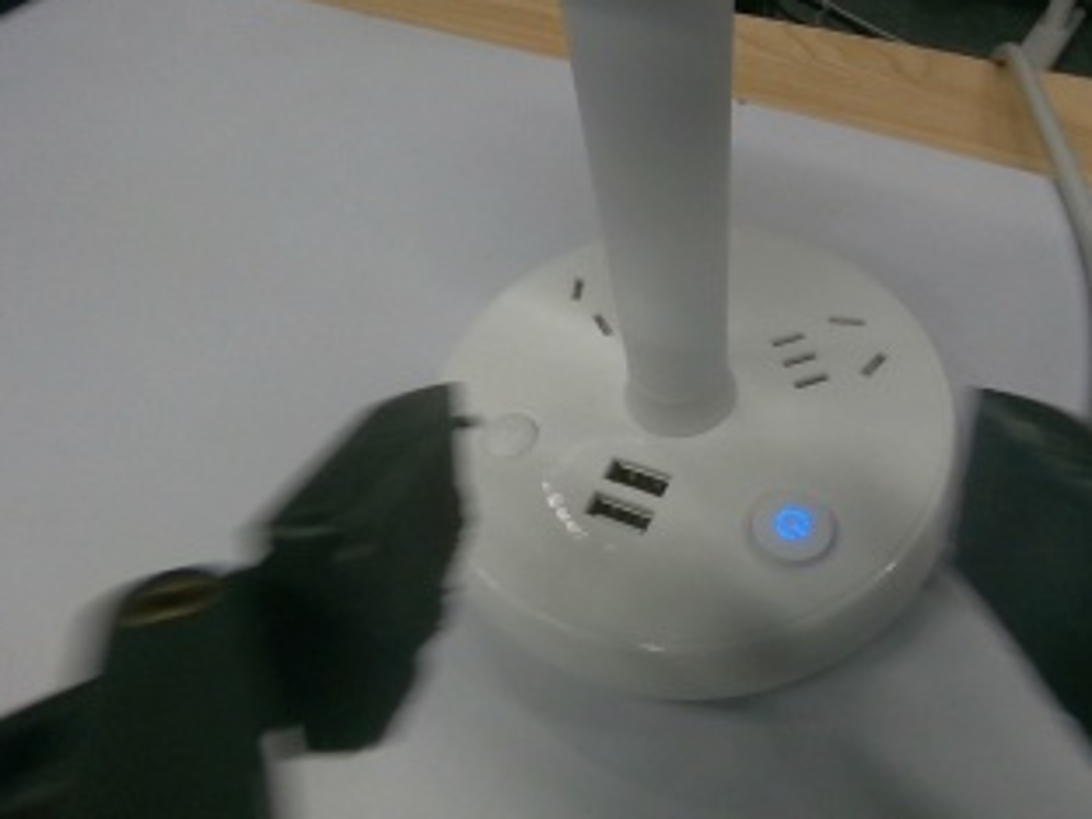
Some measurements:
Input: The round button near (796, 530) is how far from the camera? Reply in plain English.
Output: I'd estimate 14.3 centimeters.
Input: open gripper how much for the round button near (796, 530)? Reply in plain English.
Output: Close to 1.6 centimeters.
